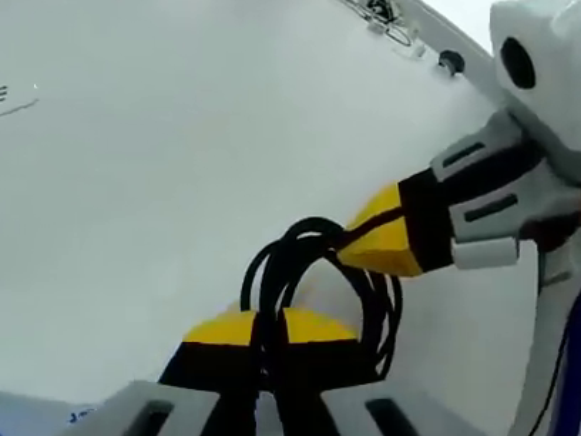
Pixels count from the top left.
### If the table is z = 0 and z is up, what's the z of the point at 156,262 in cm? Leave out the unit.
0.0

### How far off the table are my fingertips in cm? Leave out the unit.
6.3

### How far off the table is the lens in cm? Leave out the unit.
18.2

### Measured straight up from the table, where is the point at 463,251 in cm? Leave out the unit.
11.8

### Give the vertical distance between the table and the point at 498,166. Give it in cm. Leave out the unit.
14.4

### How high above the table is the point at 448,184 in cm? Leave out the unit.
11.8

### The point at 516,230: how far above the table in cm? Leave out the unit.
14.3

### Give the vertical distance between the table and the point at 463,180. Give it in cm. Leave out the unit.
12.5

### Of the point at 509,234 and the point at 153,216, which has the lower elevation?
point at 153,216

